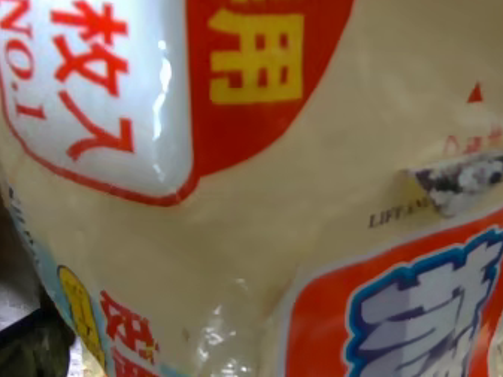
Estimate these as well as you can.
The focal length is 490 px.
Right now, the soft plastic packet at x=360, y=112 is 59 millimetres from the gripper tips.
